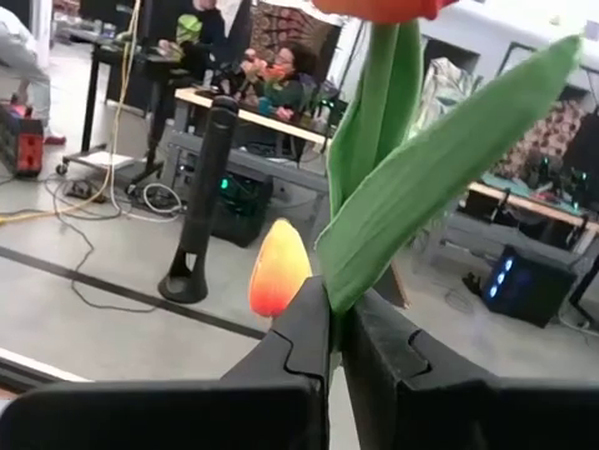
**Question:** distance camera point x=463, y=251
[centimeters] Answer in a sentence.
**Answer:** The estimated depth of point x=463, y=251 from the camera is 343.8 cm.

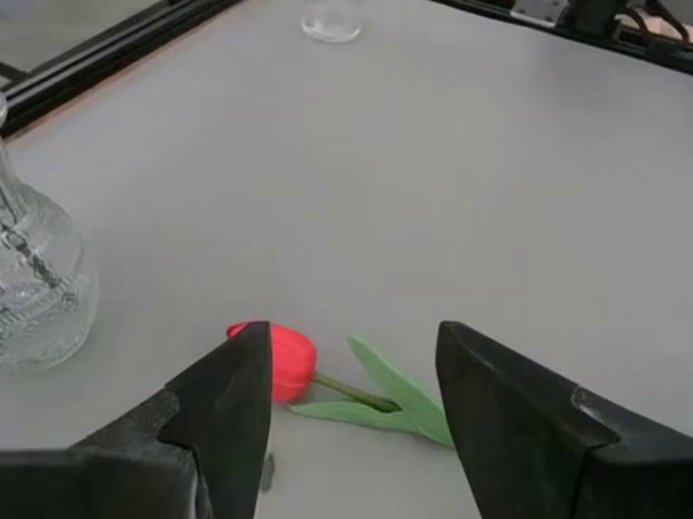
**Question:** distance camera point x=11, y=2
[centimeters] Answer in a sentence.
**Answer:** The estimated depth of point x=11, y=2 from the camera is 229.1 cm.

